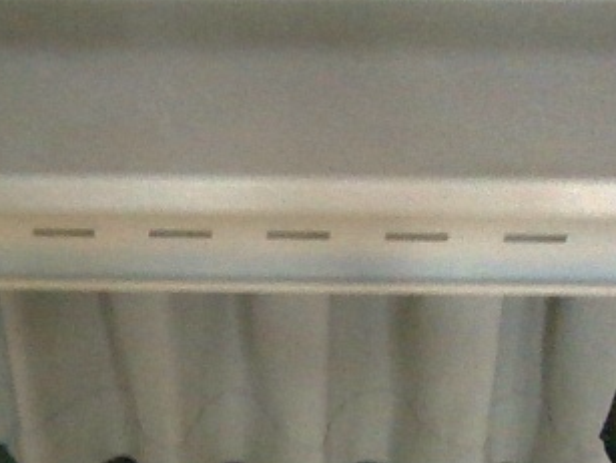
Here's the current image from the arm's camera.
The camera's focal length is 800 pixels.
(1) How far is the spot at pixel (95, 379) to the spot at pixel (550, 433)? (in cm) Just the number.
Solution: 45
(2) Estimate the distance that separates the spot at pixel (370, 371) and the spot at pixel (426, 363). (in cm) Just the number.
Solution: 6
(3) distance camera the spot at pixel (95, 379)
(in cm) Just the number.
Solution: 79
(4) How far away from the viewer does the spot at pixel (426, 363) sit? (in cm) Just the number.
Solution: 77
